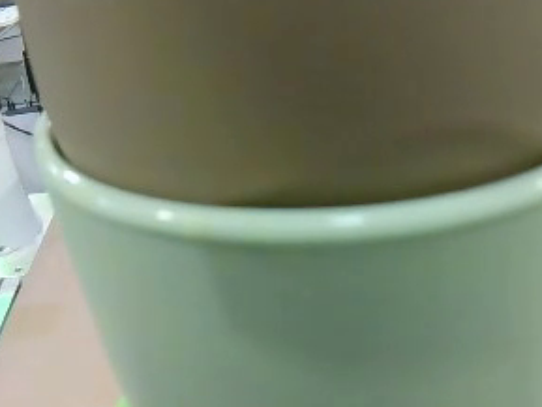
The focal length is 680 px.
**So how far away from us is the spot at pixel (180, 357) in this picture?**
7.4 centimeters

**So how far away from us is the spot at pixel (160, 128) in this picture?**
6.2 centimeters

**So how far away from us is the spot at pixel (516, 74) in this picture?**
5.8 centimeters

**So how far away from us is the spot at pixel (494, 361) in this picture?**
7.2 centimeters

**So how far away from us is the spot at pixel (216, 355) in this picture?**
7.2 centimeters

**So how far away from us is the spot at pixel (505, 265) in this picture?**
6.5 centimeters

